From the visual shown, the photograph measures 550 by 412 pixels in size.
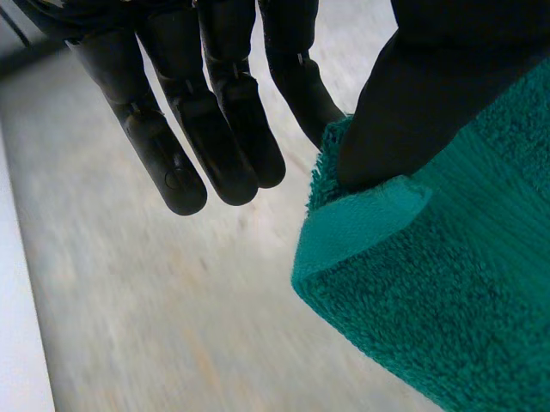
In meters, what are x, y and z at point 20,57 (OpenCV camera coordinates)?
(-0.885, -0.527, 1.158)

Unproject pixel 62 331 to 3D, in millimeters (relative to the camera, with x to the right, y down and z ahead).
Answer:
(-370, 213, 579)

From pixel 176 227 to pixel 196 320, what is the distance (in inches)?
7.60

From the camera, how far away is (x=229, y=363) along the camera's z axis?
0.504m

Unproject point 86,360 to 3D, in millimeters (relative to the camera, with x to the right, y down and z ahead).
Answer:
(-309, 247, 546)

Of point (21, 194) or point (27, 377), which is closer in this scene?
point (27, 377)

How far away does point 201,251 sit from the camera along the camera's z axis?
0.621 meters

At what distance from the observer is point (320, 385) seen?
0.465 meters

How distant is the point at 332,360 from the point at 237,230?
0.278m

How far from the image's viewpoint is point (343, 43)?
0.899 meters

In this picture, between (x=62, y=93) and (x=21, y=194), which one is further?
(x=62, y=93)

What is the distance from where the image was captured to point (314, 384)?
1.533ft

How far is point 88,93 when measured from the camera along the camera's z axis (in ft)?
3.207

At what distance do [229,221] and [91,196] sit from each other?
341 mm

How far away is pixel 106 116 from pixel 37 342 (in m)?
0.589

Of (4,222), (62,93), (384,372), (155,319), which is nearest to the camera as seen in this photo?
(384,372)

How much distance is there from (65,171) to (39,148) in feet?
0.470

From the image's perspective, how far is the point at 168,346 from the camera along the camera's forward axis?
534 mm

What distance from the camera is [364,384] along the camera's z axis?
0.456 metres

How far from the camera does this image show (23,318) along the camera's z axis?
1.835ft

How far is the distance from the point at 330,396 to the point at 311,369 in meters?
0.042

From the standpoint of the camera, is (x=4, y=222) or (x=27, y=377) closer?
(x=27, y=377)

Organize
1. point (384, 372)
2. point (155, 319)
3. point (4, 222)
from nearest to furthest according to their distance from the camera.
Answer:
point (384, 372) → point (155, 319) → point (4, 222)
